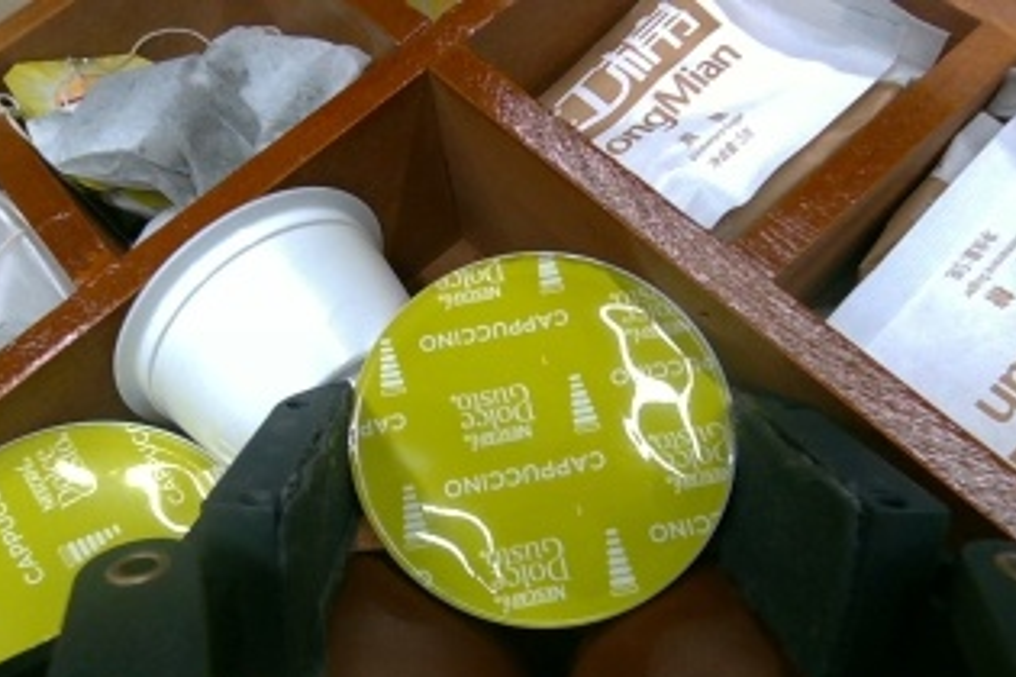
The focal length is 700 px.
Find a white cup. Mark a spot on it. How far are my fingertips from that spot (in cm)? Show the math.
Where the fingertips would meet: pixel (528, 427), depth ≈ 11.2 cm
White cup: pixel (272, 298), depth ≈ 10.3 cm
Ahead = object depth - fingertip depth = 10.3 - 11.2 = -0.9 cm
Right of the fingertips ≈ -3.8 cm
Down from the fingertips ≈ -2.0 cm
Straight-line distance = √(ahead² + right² + down²) = √((-0.9)² + (-3.8)² + (-2.0)²) = 4.4 cm
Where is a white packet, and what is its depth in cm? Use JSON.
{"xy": [1004, 311], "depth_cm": 9.8}
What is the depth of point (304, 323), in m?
0.102
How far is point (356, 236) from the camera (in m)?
0.114
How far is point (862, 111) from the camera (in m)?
0.114
